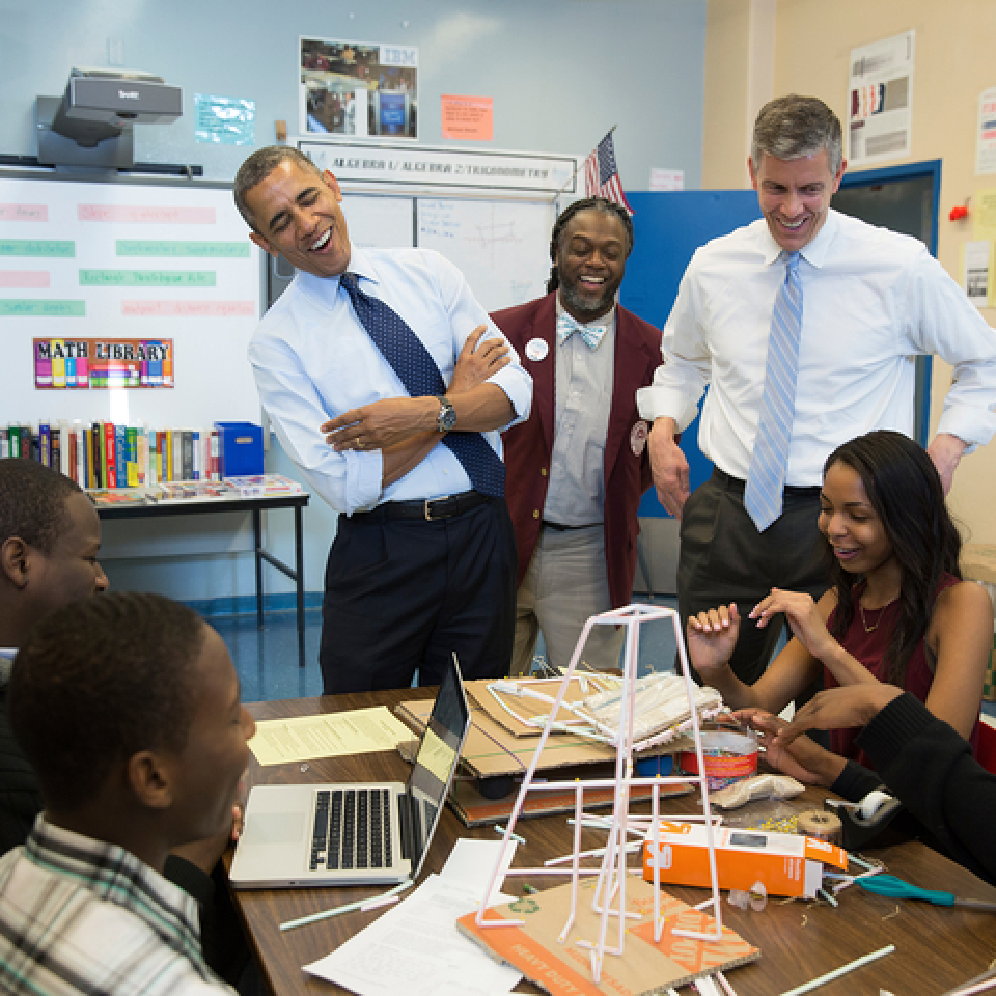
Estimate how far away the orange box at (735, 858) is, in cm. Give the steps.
Endpoints: (643, 848), (846, 869)
Real size ≈ 23.9 cm
Apparent size = √((846 − 643)² + (869 − 848)²) = 204 px
Focal length ≈ 1000 px
Depth = focal length × real size ÷ apparent size = 1000 × 23.9 ÷ 204 = 117.2 cm
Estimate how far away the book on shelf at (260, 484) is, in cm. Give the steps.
Endpoints: (223, 480), (307, 493)
Real size ≈ 38.6 cm
Apparent size = √((307 − 223)² + (493 − 480)²) = 85 px
Depth = focal length × real size ÷ apparent size = 1000 × 38.6 ÷ 85 = 454.1 cm
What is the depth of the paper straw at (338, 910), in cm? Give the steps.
Endpoints: (280, 930), (413, 883)
Real size ≈ 16.0 cm
Apparent size = √((413 − 280)² + (930 − 883)²) = 141 px
Depth = focal length × real size ÷ apparent size = 1000 × 16.0 ÷ 141 = 113.5 cm
